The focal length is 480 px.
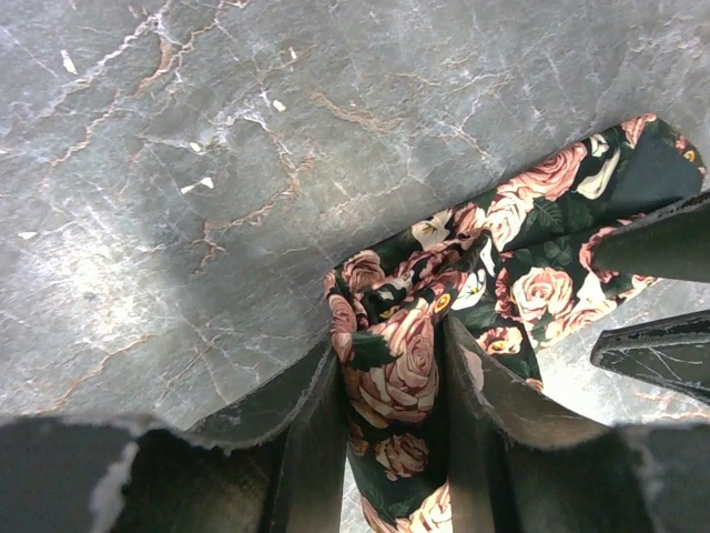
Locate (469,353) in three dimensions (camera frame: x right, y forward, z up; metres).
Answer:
(0.026, 0.107, -0.020)

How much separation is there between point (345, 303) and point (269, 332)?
1.30 inches

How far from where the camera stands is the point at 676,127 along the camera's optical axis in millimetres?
201

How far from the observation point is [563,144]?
183mm

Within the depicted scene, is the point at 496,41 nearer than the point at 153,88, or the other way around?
the point at 153,88

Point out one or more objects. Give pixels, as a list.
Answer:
- rose-print tie (523,289)

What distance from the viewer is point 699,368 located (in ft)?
0.38

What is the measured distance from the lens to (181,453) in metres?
0.04

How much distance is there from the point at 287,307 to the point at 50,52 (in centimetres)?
9.3

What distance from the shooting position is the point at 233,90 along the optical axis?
143 millimetres

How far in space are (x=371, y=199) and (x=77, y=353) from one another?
0.323ft

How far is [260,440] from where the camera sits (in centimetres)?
5.9

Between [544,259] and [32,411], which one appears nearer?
[32,411]

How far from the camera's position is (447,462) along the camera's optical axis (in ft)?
0.39

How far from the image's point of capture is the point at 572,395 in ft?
0.69

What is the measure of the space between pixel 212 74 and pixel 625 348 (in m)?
0.14

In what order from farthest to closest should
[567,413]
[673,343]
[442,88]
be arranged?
[442,88] > [673,343] > [567,413]

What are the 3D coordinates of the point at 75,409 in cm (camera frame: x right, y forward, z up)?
(-8.0, 14.6, -4.1)
